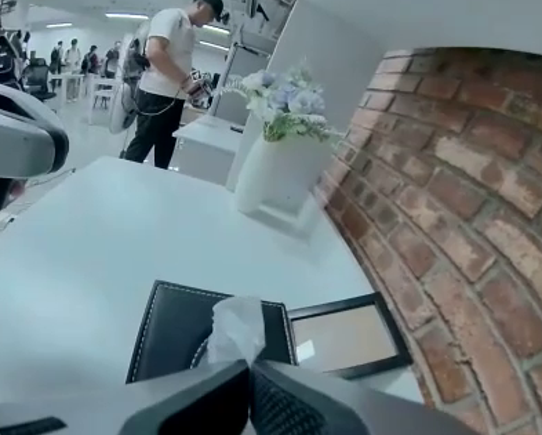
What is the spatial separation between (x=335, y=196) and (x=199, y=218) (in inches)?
15.41

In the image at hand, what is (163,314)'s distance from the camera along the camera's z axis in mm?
125

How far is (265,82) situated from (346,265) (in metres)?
0.365

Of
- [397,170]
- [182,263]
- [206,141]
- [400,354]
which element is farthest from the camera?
[206,141]

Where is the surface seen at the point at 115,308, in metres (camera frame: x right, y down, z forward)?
(-0.180, 0.099, 0.186)

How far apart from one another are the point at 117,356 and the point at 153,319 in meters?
0.099

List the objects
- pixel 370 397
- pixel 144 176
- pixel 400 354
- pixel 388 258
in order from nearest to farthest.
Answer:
pixel 370 397 → pixel 400 354 → pixel 388 258 → pixel 144 176

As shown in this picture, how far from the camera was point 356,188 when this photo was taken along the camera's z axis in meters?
0.526

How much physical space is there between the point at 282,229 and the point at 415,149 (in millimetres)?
334

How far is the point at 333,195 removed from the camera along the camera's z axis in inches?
24.36

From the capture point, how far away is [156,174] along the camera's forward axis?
498 millimetres

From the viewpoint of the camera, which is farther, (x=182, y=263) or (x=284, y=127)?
(x=284, y=127)

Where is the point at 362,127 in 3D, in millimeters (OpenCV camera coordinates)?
(259, -260, 575)

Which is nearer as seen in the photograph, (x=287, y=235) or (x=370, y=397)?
(x=370, y=397)

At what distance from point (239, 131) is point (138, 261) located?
1.514 m

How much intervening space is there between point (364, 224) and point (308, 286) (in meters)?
0.208

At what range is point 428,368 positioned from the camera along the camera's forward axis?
8.36 inches

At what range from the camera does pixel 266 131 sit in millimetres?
418

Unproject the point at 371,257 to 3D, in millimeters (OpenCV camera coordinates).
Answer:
(207, 76, 405)

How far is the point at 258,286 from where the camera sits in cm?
31.1

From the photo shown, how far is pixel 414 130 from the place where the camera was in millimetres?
392

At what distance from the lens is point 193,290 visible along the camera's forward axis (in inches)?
6.00

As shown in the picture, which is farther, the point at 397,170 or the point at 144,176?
the point at 144,176
